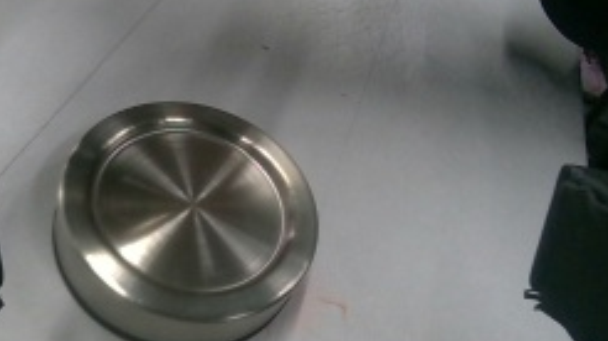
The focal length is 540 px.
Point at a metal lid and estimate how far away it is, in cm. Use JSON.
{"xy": [186, 216], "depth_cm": 14.5}
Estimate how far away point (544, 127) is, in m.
0.25
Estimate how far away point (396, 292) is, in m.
0.17
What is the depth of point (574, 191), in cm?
7.9
